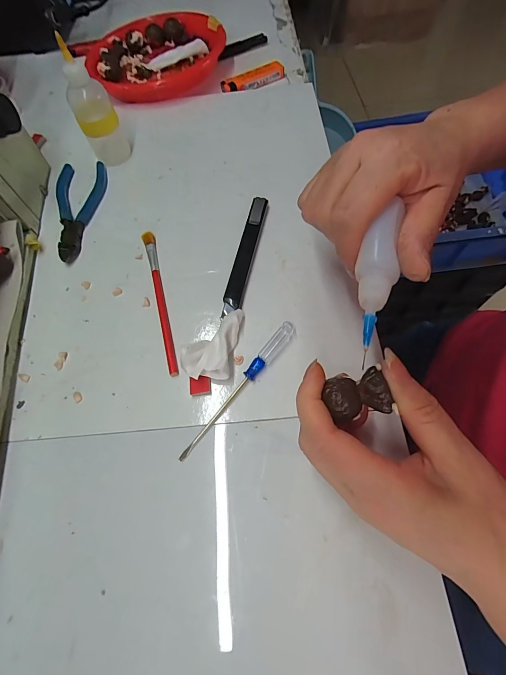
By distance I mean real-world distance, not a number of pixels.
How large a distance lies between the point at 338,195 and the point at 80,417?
23.4cm

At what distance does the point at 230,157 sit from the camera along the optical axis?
0.359 metres

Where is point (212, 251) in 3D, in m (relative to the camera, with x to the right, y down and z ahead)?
(-0.037, -0.079, 0.306)

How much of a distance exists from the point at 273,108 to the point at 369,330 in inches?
13.34

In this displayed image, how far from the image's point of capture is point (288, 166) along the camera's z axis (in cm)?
34.8

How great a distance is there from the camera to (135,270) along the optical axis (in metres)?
0.304

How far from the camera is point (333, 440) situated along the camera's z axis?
16.6cm

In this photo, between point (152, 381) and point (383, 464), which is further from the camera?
point (152, 381)

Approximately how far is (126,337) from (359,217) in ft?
0.653

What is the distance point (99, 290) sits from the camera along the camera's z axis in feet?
0.979

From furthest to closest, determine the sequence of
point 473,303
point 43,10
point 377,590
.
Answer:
point 473,303, point 43,10, point 377,590

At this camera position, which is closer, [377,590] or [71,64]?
[377,590]

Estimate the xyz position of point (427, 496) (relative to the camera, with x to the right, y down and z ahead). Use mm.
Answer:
(80, 73, 154)

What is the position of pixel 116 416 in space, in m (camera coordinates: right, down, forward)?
(-0.102, 0.059, 0.249)

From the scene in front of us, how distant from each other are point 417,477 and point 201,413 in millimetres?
146

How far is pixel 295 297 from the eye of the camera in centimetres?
28.2

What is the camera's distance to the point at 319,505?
216 millimetres

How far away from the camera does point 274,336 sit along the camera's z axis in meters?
0.261

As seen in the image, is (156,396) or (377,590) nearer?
(377,590)

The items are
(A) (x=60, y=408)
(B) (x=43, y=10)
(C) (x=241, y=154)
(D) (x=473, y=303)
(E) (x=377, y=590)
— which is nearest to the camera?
(E) (x=377, y=590)

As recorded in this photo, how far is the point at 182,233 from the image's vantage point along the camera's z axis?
1.047 feet

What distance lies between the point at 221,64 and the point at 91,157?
0.228 meters

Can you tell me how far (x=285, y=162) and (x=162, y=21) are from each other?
305mm
